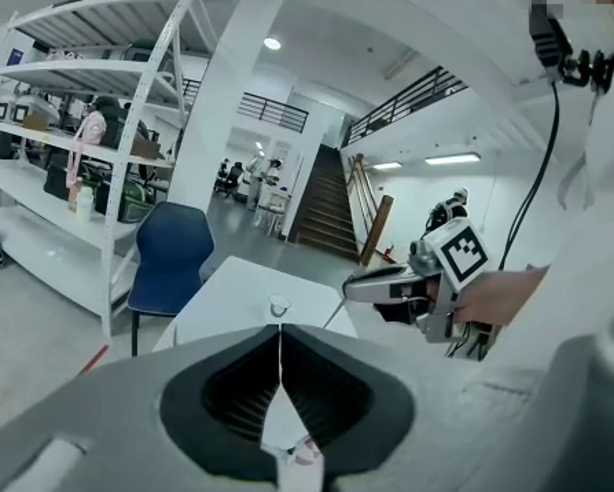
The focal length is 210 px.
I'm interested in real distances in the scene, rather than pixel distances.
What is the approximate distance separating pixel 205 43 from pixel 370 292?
5.098ft

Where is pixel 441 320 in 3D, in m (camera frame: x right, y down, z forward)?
(0.164, 0.093, 0.229)

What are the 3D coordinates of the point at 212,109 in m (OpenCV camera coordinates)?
(-0.590, -0.863, 1.057)

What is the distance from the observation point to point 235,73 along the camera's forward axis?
1.029 meters

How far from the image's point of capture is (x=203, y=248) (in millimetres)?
1178

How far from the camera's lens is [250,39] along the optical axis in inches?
38.03

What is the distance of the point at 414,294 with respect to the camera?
242 millimetres

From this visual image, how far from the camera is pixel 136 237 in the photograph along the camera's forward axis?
3.061 feet

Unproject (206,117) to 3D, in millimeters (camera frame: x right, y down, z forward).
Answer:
(-624, -807, 1062)

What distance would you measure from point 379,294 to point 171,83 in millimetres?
1383

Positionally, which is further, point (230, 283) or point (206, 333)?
point (230, 283)

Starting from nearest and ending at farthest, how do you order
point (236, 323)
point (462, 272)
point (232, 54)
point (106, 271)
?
point (462, 272) < point (236, 323) < point (106, 271) < point (232, 54)

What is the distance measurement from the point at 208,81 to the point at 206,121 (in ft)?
0.874

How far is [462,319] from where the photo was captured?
0.748ft

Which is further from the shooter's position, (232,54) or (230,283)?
(232,54)

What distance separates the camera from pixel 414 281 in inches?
9.33

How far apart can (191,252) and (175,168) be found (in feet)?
1.790

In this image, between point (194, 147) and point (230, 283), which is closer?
point (230, 283)

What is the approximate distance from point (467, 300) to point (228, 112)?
147.7 centimetres

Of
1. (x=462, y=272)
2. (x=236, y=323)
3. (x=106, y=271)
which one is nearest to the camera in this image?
(x=462, y=272)

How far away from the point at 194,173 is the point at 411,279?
134.7 cm

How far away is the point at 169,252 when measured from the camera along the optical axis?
105.6cm

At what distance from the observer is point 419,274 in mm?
240
